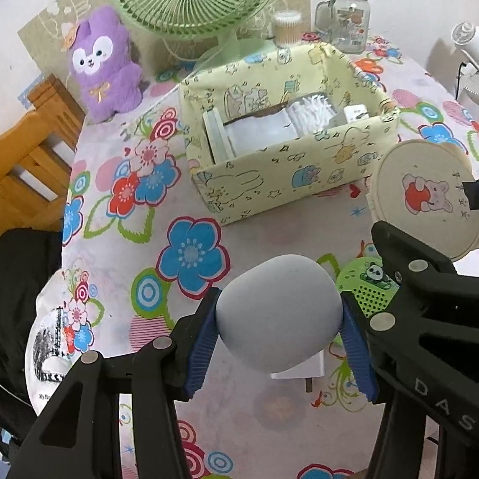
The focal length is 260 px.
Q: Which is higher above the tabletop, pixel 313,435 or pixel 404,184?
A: pixel 404,184
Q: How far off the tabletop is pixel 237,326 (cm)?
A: 14.8 cm
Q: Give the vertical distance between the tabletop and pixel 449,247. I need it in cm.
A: 13.2 cm
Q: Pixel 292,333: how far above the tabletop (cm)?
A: 14.7 cm
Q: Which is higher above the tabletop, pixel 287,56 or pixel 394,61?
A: pixel 287,56
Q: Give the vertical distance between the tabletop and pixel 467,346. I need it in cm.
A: 19.2 cm
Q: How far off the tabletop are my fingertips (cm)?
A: 11.5 cm
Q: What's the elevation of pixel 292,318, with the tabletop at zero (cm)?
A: 14.8 cm
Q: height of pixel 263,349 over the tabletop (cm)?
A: 14.6 cm
